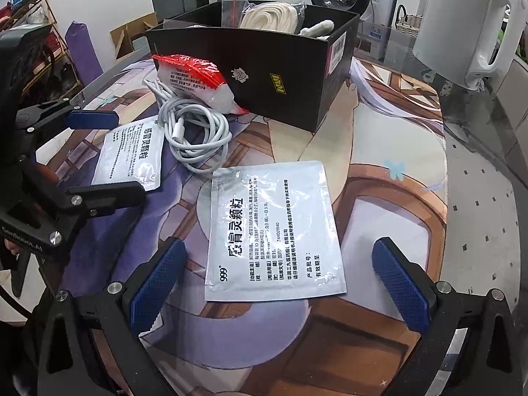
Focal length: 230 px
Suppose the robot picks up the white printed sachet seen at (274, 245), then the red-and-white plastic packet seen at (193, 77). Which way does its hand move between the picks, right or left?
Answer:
left
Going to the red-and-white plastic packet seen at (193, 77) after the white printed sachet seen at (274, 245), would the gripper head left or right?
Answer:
left
